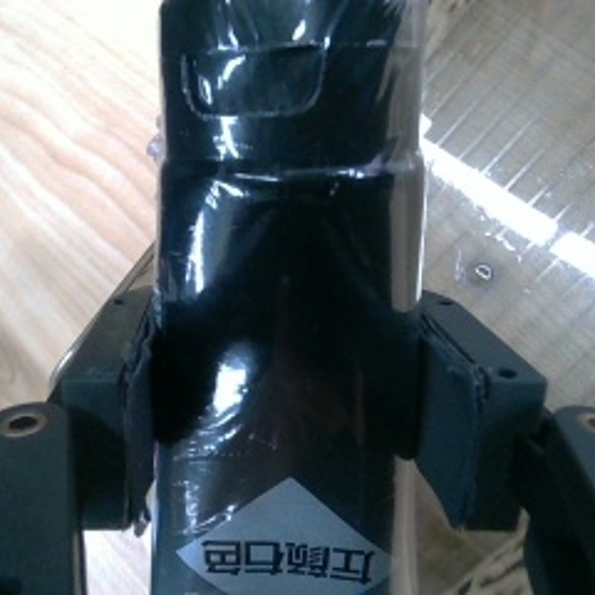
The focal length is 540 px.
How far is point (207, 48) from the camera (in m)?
0.070
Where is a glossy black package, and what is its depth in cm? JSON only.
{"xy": [288, 241], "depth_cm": 7.2}
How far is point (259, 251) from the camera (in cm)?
7.2
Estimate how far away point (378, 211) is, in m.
0.072
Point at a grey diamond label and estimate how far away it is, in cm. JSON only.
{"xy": [286, 551], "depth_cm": 7.7}
